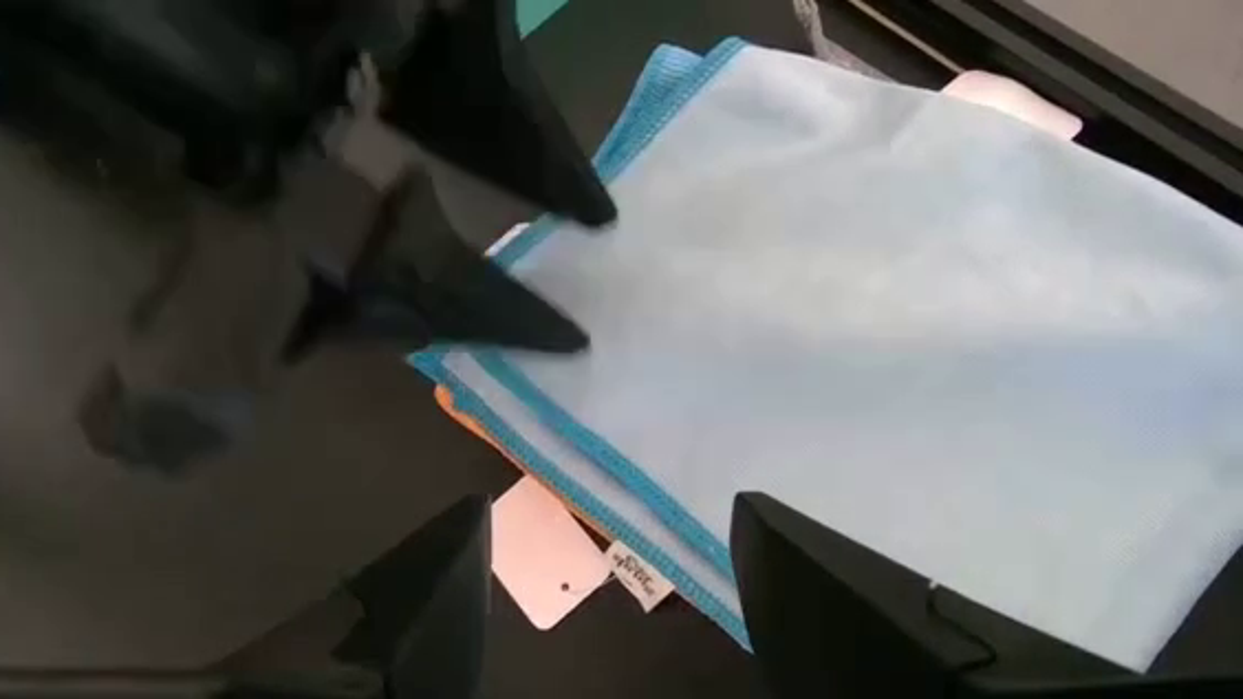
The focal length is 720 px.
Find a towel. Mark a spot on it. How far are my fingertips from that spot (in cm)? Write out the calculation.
Where the fingertips would meet: pixel (610, 523), depth ≈ 10.9 cm
Towel: pixel (906, 307), depth ≈ 22.0 cm
Forward = object depth − fingertip depth = 22.0 − 10.9 = 11.1 cm
Right of the fingertips ≈ 10.2 cm
Down from the fingertips ≈ -4.7 cm
Distance = √(forward² + right² + down²) = √(11.1² + 10.2² + (-4.7)²) = 15.8 cm
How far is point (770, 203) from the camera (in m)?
0.239
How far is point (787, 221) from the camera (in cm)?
23.6
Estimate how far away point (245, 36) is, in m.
0.133
